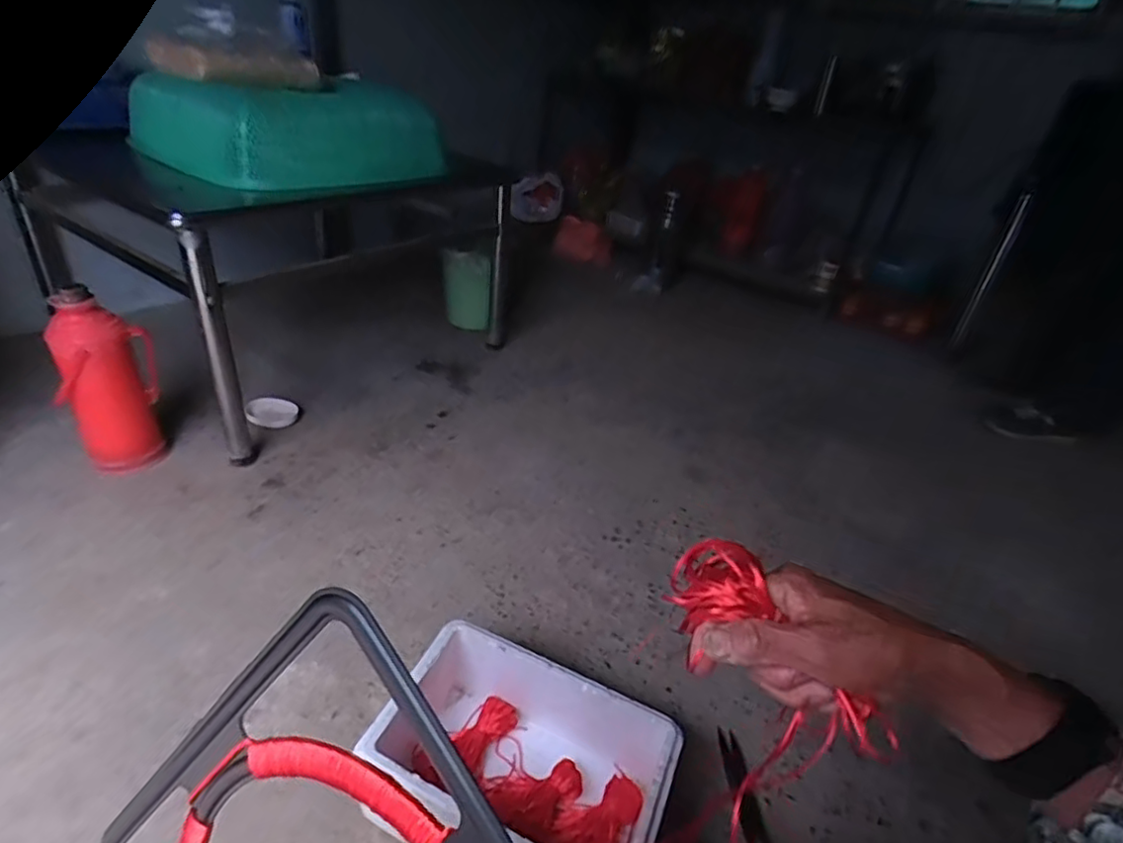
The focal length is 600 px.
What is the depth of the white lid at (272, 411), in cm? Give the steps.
Opposite edges: (244, 409), (300, 416)
True size ≈ 13.7 cm
Apparent size = √((300 - 244)² + (416 - 409)²) = 56 px
Distance = focal length · true size / apparent size = 600 · 13.7 / 56 = 146.8 cm
